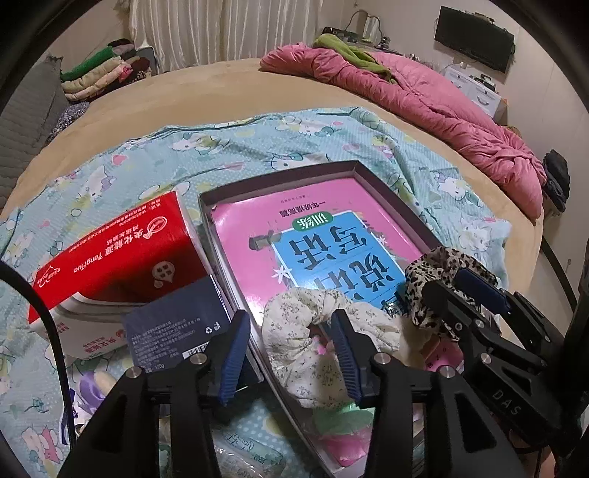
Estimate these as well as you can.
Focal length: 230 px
The distance from the camera to the surface at x=150, y=132 comes out to 37.6 centimeters.
From the camera's viewpoint, the farther of the surface at x=125, y=189 and the surface at x=261, y=122 is the surface at x=261, y=122.
The surface at x=319, y=401 appears at a camera distance of 10.8 centimeters.
